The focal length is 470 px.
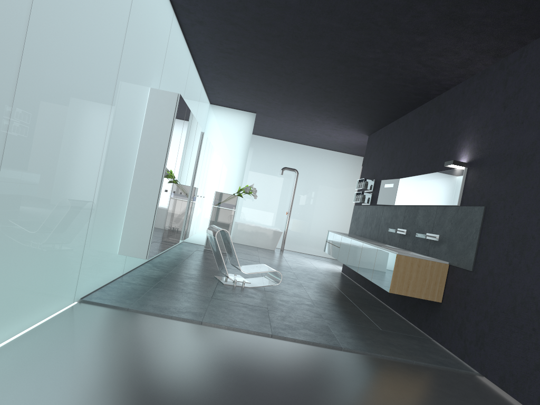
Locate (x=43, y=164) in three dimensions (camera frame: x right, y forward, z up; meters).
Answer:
(-1.69, 3.48, 0.36)

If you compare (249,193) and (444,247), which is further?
(249,193)

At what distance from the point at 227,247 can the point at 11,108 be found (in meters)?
5.18

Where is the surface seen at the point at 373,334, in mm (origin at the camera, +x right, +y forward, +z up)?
(1328, 6023, -1564)

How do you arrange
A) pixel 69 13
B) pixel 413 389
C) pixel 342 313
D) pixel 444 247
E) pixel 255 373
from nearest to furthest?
1. pixel 69 13
2. pixel 255 373
3. pixel 413 389
4. pixel 444 247
5. pixel 342 313

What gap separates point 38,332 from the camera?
379 cm

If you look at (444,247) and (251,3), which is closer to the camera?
(251,3)

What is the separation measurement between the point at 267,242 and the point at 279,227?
1.35m

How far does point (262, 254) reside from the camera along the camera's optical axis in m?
13.2

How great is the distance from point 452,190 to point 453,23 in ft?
7.55

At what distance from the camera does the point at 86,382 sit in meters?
3.06

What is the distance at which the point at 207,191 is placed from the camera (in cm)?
1258

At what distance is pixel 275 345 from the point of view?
15.5 feet

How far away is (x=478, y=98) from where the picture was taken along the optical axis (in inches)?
254

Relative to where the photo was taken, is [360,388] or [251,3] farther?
[251,3]

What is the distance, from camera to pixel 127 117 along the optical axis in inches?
211

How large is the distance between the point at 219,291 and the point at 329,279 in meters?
4.54

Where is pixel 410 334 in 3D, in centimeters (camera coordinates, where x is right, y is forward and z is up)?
(194, 647, -168)

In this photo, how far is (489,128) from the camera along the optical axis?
5987 millimetres

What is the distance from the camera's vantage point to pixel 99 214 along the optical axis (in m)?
5.05

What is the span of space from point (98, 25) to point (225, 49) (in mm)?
4015

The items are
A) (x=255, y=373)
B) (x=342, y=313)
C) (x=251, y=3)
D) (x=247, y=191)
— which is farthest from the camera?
(x=247, y=191)

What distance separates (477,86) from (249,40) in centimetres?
338
